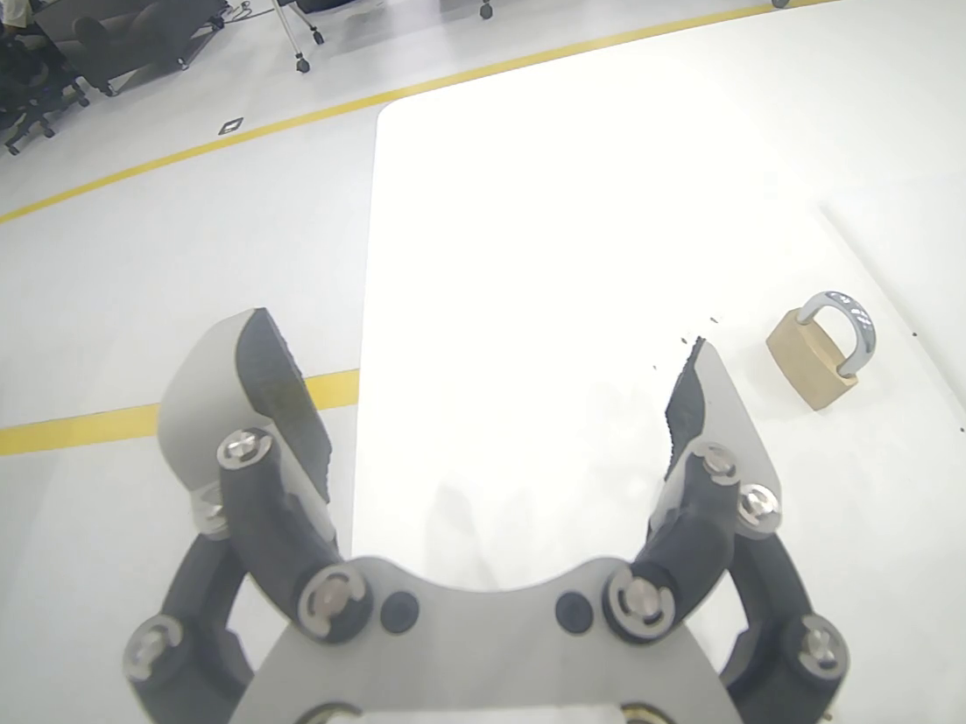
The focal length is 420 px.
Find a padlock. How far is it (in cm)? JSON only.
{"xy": [805, 353], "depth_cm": 21.6}
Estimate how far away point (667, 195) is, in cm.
30.4
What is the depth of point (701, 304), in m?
0.25
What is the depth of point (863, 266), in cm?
24.6
